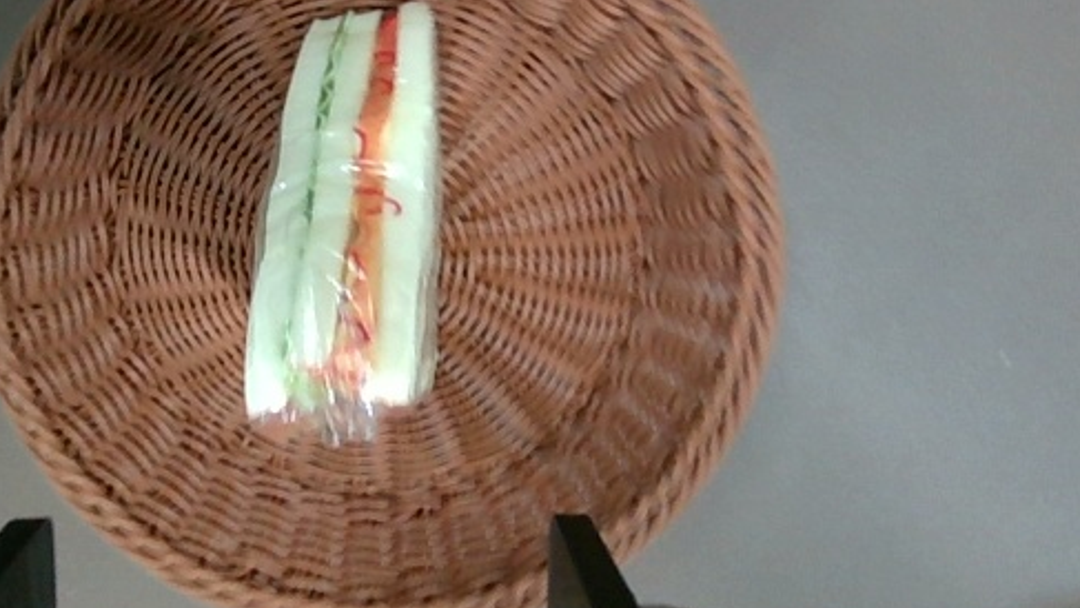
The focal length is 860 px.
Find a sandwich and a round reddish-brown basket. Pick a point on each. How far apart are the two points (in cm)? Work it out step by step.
Sandwich: pixel (349, 218), depth ≈ 26.3 cm
Round reddish-brown basket: pixel (593, 198), depth ≈ 33.9 cm
Difference across the image ≈ 9.0 cm
Depth difference = 33.9 - 26.3 = 7.6 cm
Straight-line distance = √(difference across the image² + depth difference²) = √(9.0² + 7.6²) = 11.8 cm
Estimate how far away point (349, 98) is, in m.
0.29
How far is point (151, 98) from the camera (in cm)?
34.1
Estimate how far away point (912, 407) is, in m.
0.37
